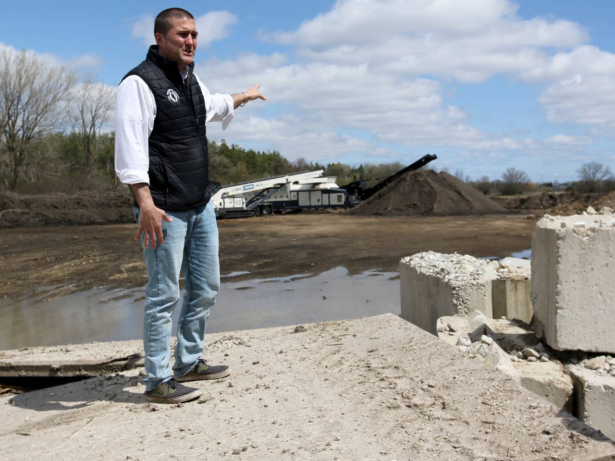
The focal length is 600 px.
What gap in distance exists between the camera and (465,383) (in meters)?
3.27

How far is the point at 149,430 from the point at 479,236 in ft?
60.0

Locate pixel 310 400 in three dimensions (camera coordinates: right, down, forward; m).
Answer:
(0.02, 0.93, 3.33)

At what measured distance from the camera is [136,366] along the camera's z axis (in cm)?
448

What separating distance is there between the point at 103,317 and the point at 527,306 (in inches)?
245

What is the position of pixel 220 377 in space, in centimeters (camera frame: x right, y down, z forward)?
(-56, 95, 390)

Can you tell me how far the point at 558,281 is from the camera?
391 centimetres

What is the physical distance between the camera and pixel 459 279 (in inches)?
211

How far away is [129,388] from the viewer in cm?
394

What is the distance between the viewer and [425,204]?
33.2 metres

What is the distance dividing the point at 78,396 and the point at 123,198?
30.0 m

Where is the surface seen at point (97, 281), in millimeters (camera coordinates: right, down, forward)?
(-4308, 1040, 12498)

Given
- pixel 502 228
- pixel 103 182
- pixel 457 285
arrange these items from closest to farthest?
pixel 457 285 → pixel 502 228 → pixel 103 182

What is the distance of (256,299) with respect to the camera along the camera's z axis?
10.1 meters

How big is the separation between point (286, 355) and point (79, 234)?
2110cm

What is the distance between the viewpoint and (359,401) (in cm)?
324

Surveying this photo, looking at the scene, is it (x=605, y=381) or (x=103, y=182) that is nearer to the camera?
(x=605, y=381)

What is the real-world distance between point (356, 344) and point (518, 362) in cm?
111

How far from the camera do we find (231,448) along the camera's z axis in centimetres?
277

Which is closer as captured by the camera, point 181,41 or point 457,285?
point 181,41

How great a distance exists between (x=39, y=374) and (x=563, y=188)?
65933 mm

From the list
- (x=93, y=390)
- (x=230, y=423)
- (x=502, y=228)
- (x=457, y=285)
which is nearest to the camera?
(x=230, y=423)

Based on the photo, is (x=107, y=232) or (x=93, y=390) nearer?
(x=93, y=390)
